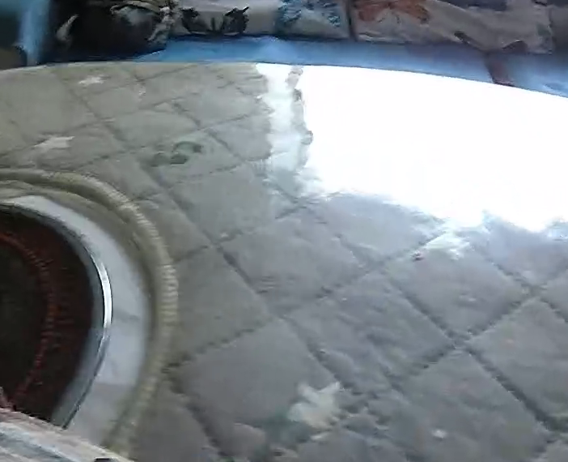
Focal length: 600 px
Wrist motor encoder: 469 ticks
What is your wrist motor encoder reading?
My wrist motor encoder reads 469 ticks.
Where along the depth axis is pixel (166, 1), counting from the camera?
1.521 metres.
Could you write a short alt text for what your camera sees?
A shiny grey table with a quilted diamond pattern reflects bright light, with a round dark-centred object at its left.
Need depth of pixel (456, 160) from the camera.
0.357 metres.
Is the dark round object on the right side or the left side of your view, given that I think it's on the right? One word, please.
Left
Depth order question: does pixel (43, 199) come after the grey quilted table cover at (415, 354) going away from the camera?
Yes.
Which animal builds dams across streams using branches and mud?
Beavers build dams across streams with branches and mud.
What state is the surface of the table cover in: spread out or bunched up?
Spread out flat
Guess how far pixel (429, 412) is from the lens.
0.205 metres.
